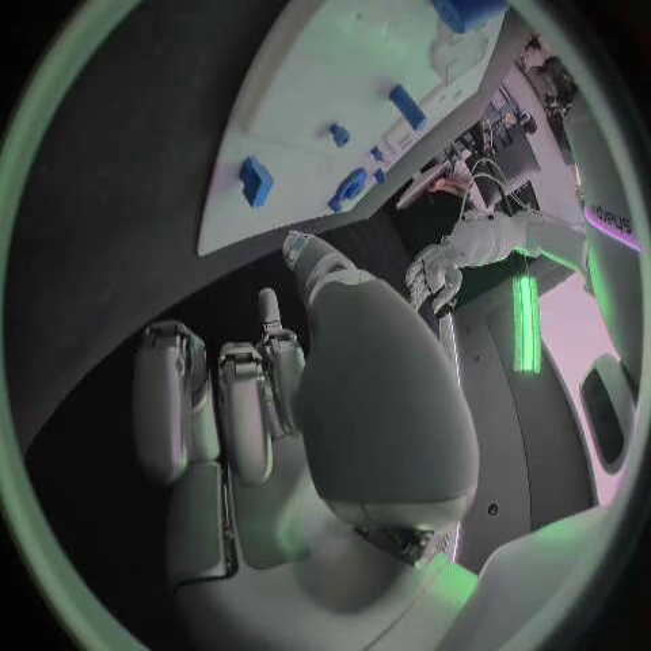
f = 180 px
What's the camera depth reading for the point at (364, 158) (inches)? It's roughly 9 in from the lens.
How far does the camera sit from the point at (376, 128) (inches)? I'd say 7 in.
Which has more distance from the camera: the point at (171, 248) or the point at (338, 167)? The point at (338, 167) is deeper.
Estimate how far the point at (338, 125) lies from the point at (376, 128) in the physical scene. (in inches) About 4 in.
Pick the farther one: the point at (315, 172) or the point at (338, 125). I think the point at (315, 172).
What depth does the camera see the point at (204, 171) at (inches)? Maybe 4 in.
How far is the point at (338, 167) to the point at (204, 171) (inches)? The distance is about 7 in.
